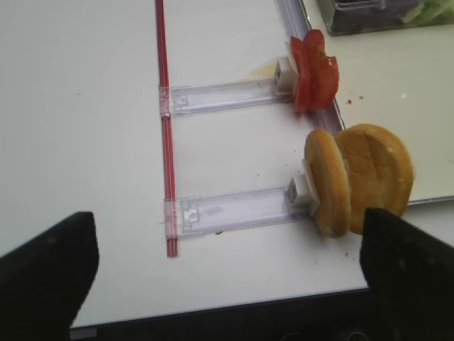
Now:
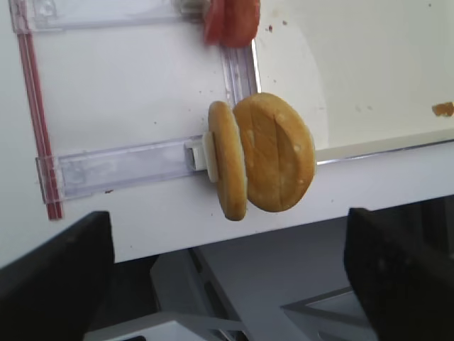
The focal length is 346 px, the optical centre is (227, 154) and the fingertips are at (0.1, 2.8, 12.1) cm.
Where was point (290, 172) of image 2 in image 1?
[389, 176]
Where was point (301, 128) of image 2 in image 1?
[391, 135]
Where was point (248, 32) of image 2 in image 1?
[330, 89]
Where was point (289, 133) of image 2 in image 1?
[381, 138]
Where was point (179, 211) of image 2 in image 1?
[281, 255]
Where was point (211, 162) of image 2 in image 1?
[312, 185]
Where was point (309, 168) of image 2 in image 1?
[407, 166]
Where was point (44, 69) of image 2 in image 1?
[176, 139]
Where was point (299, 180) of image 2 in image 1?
[399, 178]
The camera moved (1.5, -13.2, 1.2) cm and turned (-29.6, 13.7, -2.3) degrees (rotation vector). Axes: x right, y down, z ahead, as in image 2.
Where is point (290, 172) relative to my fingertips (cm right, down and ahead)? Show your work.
In image 1: (389, 176)
Lens distortion: small
Corrected for the turn = (389, 176) rotated by (29.6, -13.7, 2.3) degrees = (309, -4)
Shift in y = -4 - 172 = -176 px
Pixels from centre = -4 - 154 = -158 px
Depth = (focal length · move down - pixels from centre · move ahead) / shift = (346 · (-13.2) - (-158) · 1.2) / (-176) = (-4567.2 - (-189.6)) / (-176) = -4377.6 / (-176) = 24.9 cm
Right of the camera = (x - centre x) · depth / focal length = (290 - 227) · 24.9 / 346 = 4.5 cm
Down from the camera = (y - centre y) · depth / focal length = (172 - 154) · 24.9 / 346 = 1.3 cm
From the fingertips = (right, down, depth) - fingertips = (4.5, 1.3, 24.9) - (0.1, 2.8, 12.1) = (4.4, -1.5, 12.8) cm
Between the fingers? no
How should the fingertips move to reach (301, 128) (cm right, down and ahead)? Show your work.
In image 1: (391, 135)
Lens distortion: small
Corrected for the turn = (391, 135) rotated by (29.6, -13.7, 2.3) degrees = (320, -52)
Shift in y = -52 - 128 = -180 px
Pixels from centre = -52 - 154 = -206 px
Depth = (focal length · move down - pixels from centre · move ahead) / shift = (346 · (-13.2) - (-206) · 1.2) / (-180) = (-4567.2 - (-247.2)) / (-180) = -4320 / (-180) = 24.0 cm
Right of the camera = (x - centre x) · depth / focal length = (301 - 227) · 24.0 / 346 = 5.1 cm
Down from the camera = (y - centre y) · depth / focal length = (128 - 154) · 24.0 / 346 = -1.8 cm
From the fingertips = (right, down, depth) - fingertips = (5.1, -1.8, 24.0) - (0.1, 2.8, 12.1) = (5.0, -4.6, 11.9) cm
Between the fingers? no
